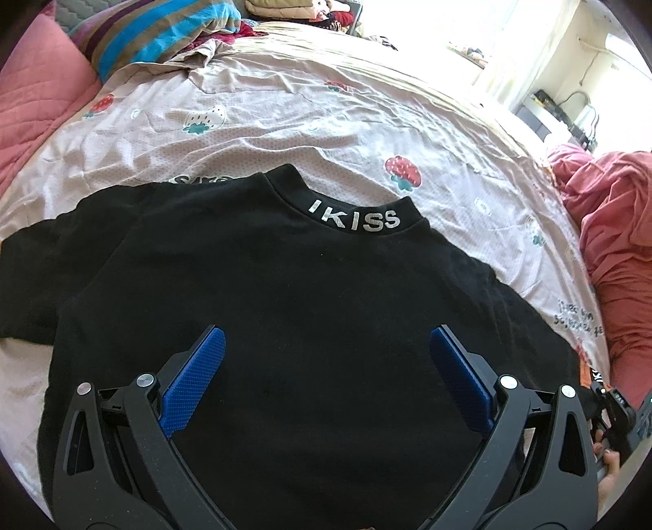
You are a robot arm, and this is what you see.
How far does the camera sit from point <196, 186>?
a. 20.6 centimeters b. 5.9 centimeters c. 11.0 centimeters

a.

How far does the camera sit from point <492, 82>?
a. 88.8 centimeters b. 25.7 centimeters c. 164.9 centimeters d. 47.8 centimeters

c.

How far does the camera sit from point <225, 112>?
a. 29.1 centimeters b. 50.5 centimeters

a.

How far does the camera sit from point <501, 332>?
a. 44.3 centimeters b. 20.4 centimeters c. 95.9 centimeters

b.

